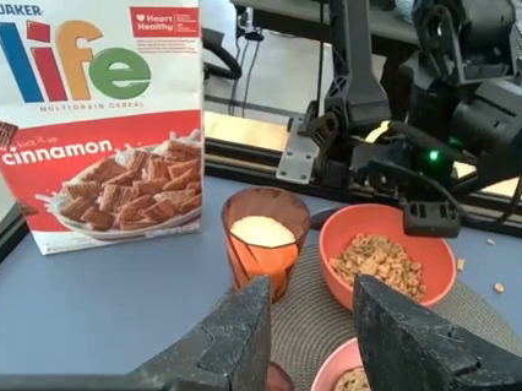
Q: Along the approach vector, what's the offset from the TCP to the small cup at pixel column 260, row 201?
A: 12.4in
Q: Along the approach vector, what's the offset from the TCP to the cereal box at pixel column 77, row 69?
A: 10.1in
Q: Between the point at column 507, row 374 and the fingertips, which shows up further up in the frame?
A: the fingertips
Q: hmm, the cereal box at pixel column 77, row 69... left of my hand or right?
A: left
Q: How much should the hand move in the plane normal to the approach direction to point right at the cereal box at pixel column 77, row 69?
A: 7.2in left and 2.6in up
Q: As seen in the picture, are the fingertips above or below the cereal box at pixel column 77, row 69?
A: below
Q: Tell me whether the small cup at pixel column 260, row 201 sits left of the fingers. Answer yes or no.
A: yes
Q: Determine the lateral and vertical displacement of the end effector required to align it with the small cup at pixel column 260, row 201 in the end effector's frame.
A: 1.5in left and 2.7in down
